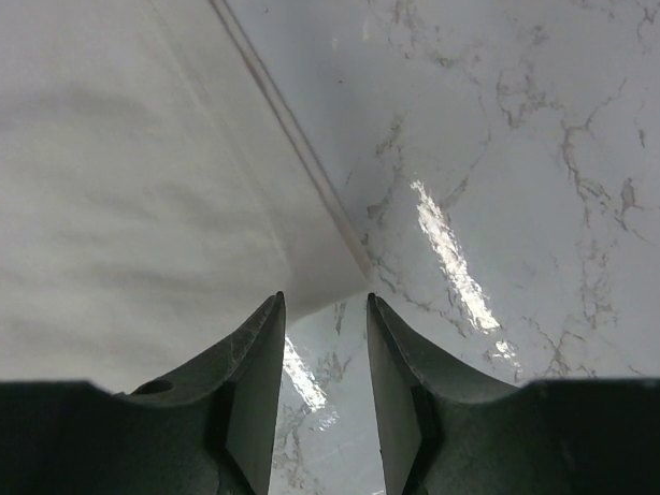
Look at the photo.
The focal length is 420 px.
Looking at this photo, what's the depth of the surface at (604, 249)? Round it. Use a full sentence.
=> The camera sees the surface at (604, 249) at a depth of 6 inches.
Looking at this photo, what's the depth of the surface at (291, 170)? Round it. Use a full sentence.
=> The camera sees the surface at (291, 170) at a depth of 7 inches.
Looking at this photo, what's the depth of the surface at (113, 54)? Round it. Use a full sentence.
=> The camera sees the surface at (113, 54) at a depth of 7 inches.
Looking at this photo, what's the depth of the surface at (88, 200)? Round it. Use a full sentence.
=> The camera sees the surface at (88, 200) at a depth of 7 inches.
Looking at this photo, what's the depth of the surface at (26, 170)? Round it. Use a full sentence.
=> The camera sees the surface at (26, 170) at a depth of 7 inches.
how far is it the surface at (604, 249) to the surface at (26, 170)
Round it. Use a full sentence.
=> The direct distance between the surface at (604, 249) and the surface at (26, 170) works out to 10 inches.
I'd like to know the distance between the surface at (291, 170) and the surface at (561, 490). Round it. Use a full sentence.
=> The surface at (291, 170) and the surface at (561, 490) sit about 6 inches from each other.
